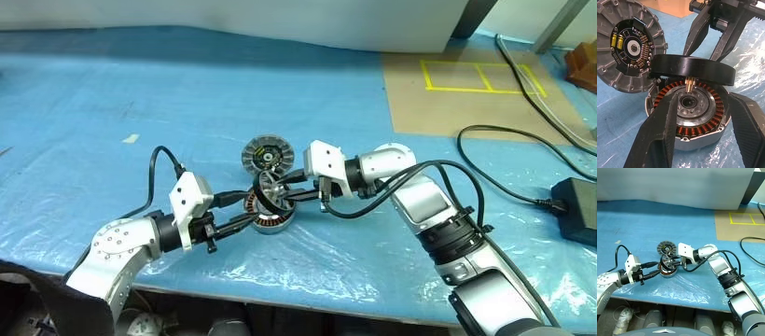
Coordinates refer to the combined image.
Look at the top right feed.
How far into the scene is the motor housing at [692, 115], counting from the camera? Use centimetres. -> 14.1 cm
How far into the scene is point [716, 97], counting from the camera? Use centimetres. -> 15.8 cm
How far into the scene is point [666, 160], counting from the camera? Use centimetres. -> 6.6 cm
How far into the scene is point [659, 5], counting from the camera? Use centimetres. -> 49.2 cm
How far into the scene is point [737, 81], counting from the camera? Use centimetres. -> 22.1 cm
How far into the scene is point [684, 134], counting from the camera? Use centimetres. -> 12.7 cm
